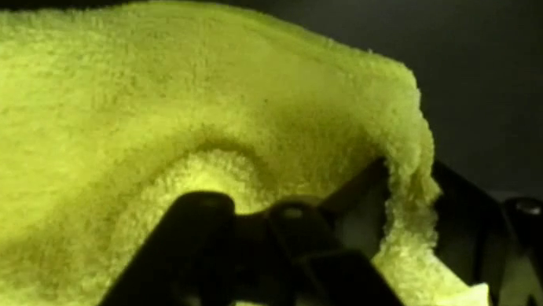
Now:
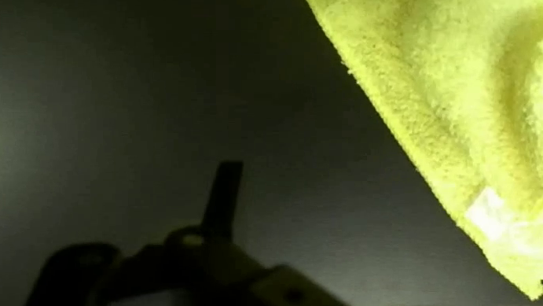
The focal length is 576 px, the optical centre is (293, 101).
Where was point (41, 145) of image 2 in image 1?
out of view
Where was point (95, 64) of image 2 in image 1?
out of view
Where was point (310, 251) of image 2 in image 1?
out of view
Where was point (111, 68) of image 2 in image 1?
out of view
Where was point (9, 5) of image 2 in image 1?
out of view
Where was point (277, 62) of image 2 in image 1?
out of view
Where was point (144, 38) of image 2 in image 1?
out of view
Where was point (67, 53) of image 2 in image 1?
out of view
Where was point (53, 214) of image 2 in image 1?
out of view
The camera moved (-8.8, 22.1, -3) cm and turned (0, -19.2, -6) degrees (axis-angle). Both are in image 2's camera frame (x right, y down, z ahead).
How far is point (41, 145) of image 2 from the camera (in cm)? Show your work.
Match in image 1: out of view, so can't triangulate
Depth ≈ 25.6 cm
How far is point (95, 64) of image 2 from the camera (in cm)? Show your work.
Match in image 1: out of view, so can't triangulate
Depth ≈ 25.3 cm
